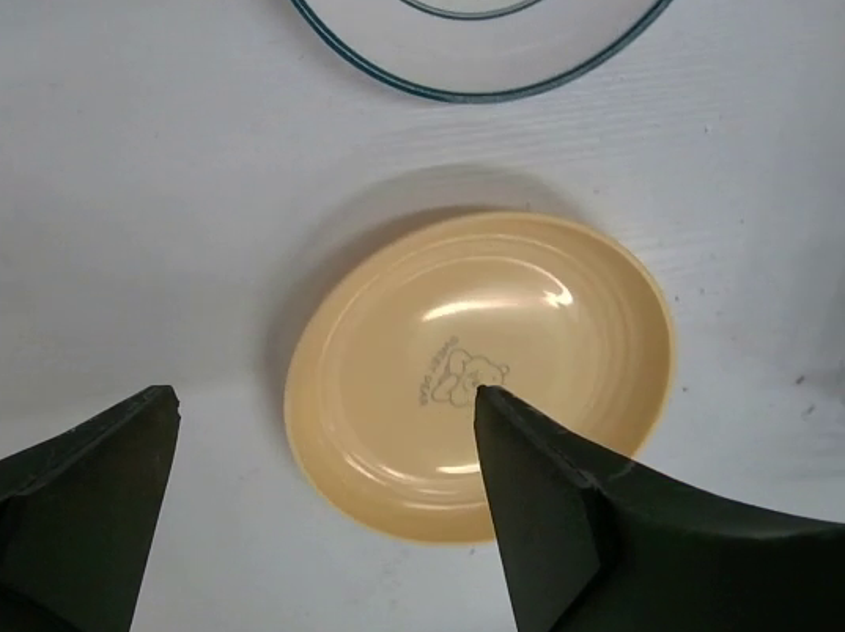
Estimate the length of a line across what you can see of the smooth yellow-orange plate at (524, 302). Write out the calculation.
Physical size ≈ 19.2 cm
Edge pixels: (305, 471), (645, 270)
Size in pixels = √((645 - 305)² + (471 - 270)²) = 395 px
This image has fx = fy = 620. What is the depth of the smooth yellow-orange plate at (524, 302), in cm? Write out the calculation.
Depth = focal length × physical size / size in pixels = 620 × 19.2 / 395 = 30.1 cm
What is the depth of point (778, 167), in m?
0.29
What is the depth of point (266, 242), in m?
0.28
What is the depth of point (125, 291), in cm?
29.0
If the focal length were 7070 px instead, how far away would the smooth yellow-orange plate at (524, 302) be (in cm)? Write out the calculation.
Depth = focal length × physical size / size in pixels = 7070 × 19.2 / 395 = 343.7 cm
